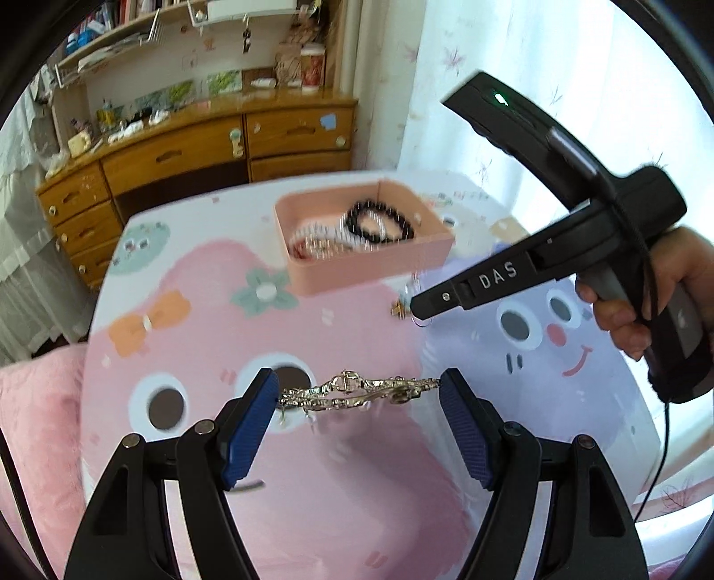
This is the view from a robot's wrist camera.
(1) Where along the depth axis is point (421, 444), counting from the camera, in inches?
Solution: 7.5
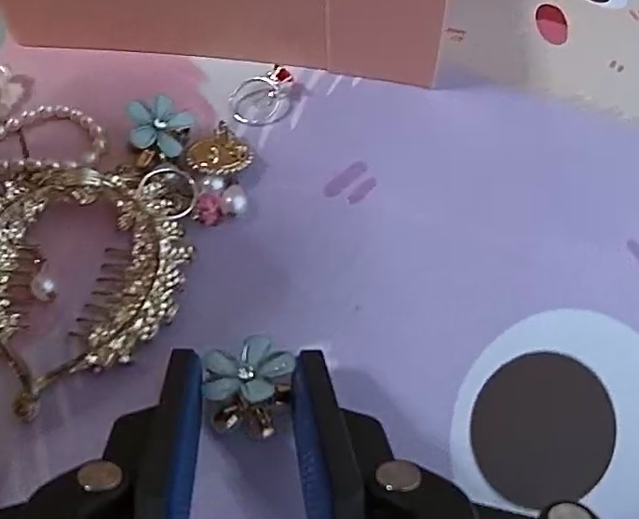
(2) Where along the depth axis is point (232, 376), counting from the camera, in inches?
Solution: 5.0
